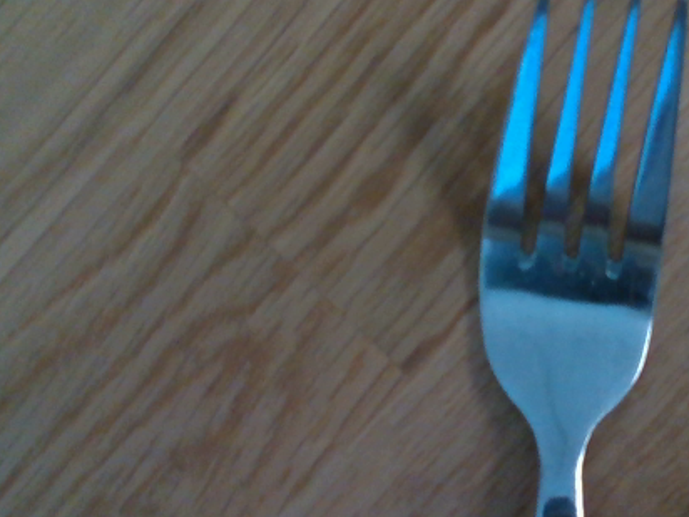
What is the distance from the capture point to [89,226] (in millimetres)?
160

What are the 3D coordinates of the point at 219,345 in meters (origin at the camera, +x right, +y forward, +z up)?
(-0.019, 0.158, -0.013)

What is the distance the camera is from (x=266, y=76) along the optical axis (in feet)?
0.532

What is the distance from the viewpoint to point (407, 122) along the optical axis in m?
0.160

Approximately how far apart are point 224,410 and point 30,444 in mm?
29

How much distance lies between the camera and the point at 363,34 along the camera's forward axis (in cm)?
16.2

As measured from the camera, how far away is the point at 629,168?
0.158m

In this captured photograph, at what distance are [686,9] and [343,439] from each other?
0.087 metres

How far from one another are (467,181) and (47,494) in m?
0.079

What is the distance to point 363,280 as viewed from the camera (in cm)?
15.8

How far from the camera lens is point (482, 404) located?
155 millimetres

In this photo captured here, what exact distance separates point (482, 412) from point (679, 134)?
0.054 metres

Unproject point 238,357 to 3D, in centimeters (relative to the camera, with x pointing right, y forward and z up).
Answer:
(-1.6, 15.7, -1.5)

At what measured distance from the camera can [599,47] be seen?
6.32 inches

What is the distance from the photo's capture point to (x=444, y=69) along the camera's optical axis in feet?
0.529

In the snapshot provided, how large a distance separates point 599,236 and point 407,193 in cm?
3.1

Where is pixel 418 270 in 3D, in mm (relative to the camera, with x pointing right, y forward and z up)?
(12, 158, -2)

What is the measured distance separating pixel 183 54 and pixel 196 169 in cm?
1.9
